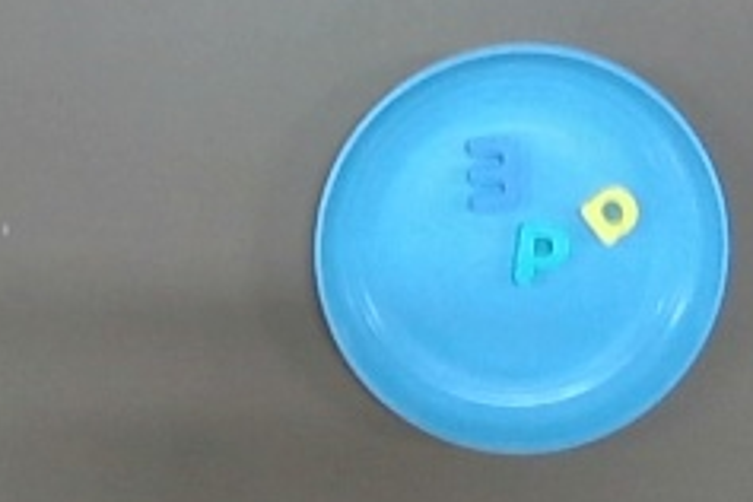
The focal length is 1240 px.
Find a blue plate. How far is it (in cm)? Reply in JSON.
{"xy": [519, 252], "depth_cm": 60.3}
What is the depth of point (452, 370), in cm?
60.5
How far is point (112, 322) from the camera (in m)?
0.615
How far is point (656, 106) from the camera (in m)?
0.582
